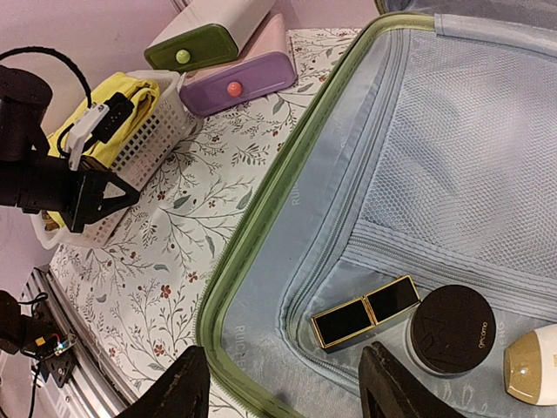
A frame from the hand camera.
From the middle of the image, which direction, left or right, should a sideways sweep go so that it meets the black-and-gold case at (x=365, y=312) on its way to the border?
right
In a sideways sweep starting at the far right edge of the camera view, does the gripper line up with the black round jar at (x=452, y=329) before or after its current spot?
before
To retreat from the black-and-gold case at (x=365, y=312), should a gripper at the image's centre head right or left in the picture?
left
